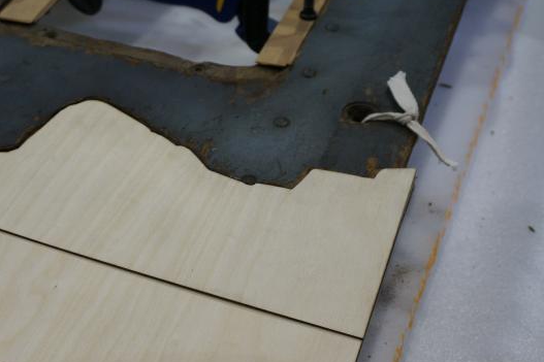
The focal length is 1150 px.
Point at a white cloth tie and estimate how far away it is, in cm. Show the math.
Pixel: (408, 114)
Edge pixels: (387, 81), (452, 167)
Apparent span = √((452 − 387)² + (167 − 81)²) = 108 px
Real span ≈ 8.0 cm
Distance = focal length × real span / apparent span = 1150 × 8.0 / 108 = 85.2 cm
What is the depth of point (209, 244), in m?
0.79
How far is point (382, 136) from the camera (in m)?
0.85
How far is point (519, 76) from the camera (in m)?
1.07
